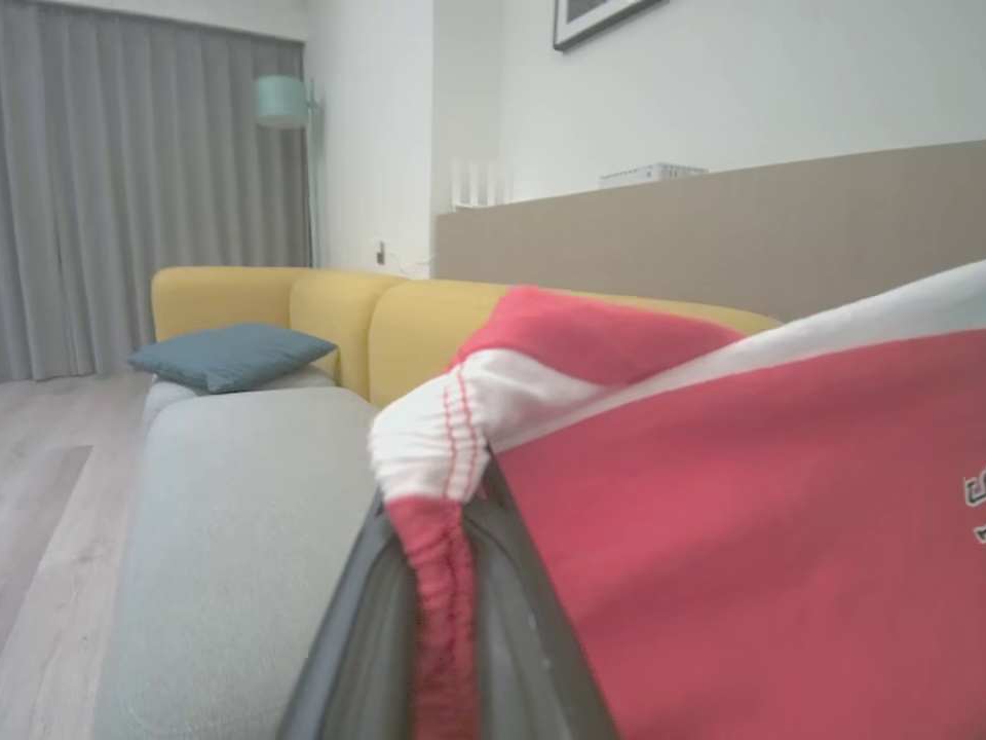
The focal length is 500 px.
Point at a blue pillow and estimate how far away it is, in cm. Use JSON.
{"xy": [218, 361], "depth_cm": 146.2}
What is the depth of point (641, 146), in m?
1.277
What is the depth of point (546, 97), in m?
1.580
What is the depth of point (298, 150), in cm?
334.1
